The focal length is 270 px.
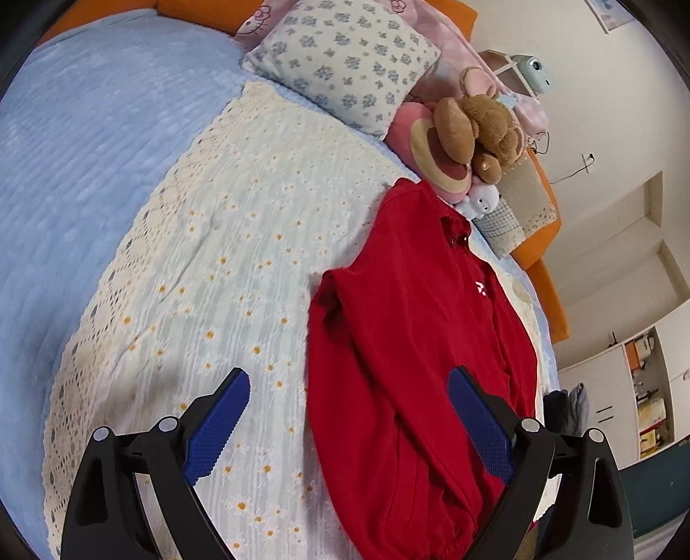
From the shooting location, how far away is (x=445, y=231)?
49.9cm

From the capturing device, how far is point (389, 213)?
0.370 meters

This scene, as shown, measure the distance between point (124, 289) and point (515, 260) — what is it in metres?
1.445

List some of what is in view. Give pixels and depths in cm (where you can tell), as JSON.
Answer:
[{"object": "red sweatshirt", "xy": [409, 324], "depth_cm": 26.9}, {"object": "floral pillow", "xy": [344, 63]}, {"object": "blue sheet", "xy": [83, 150]}, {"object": "white daisy bedspread", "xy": [214, 259], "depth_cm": 19.9}]

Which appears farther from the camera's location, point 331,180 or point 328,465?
point 331,180

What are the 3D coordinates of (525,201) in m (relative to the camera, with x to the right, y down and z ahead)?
(0.647, -0.294, 0.777)

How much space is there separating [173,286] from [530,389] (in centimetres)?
66.1

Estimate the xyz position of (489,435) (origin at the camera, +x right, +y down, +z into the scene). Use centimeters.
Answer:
(4.9, 5.2, 6.9)

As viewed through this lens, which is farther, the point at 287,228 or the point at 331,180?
the point at 331,180

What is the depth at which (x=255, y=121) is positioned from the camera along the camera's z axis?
1.010 feet

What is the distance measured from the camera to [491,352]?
1.262 ft

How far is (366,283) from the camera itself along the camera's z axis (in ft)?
0.860

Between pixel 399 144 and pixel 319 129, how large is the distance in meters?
0.300

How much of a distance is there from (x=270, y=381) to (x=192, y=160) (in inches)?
8.83

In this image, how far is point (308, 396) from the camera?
193 mm

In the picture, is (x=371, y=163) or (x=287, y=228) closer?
(x=287, y=228)

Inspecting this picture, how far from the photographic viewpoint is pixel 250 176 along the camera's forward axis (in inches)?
10.31

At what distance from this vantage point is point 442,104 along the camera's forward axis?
551 mm
